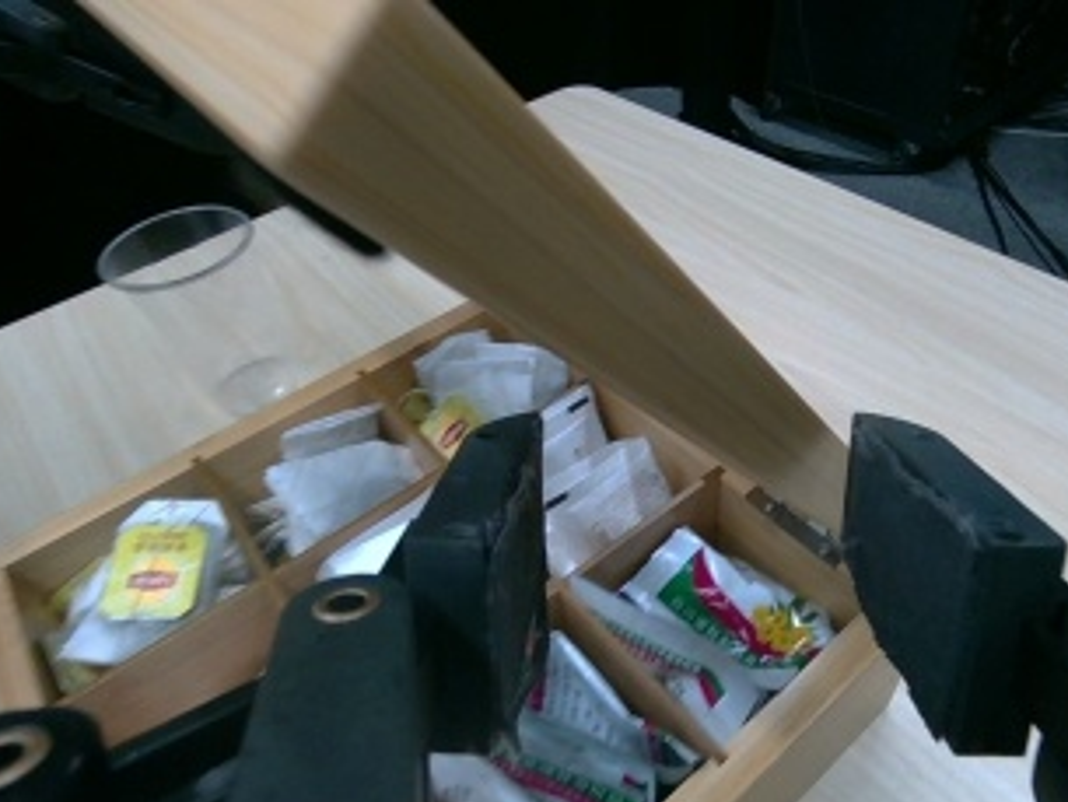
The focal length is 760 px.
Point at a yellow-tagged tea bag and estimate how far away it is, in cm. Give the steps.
Location: (152, 586)
Edge pixels: (154, 527), (154, 618)
Apparent size = 618 - 527 = 91 px
Physical size: about 3.1 cm
Distance from the camera = focal length * physical size / apparent size = 760 * 3.1 / 91 = 25.9 cm
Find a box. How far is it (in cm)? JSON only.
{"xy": [204, 660], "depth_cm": 24.8}
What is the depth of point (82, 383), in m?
0.44
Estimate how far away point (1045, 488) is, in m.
0.34
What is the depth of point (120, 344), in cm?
46.5
